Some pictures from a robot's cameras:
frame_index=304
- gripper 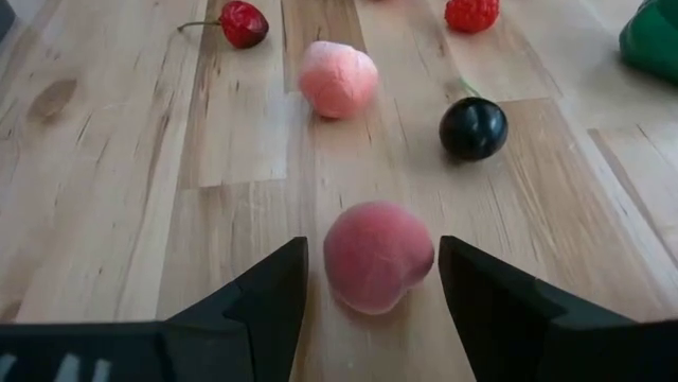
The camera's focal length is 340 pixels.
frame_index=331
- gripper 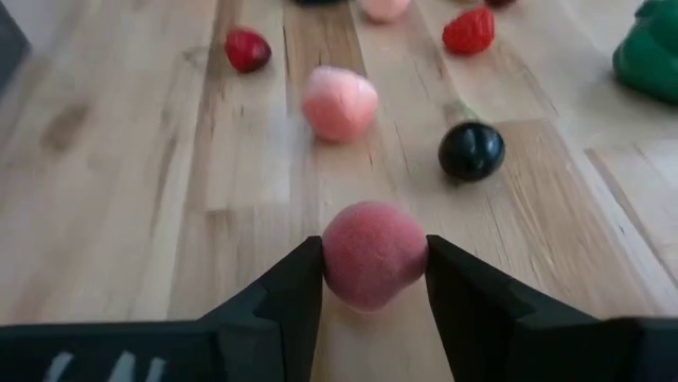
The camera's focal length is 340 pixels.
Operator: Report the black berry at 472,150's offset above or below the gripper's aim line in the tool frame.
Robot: Up: 24 millimeters.
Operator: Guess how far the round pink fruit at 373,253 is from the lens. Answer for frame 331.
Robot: Approximately 98 millimeters.
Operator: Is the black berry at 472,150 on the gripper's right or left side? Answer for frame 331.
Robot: Right.
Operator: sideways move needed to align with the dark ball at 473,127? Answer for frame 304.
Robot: Right: 37 millimeters.
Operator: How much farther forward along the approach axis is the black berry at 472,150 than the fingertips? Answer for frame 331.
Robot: Approximately 33 millimeters.
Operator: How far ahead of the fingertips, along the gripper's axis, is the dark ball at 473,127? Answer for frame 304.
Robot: Approximately 32 millimeters.
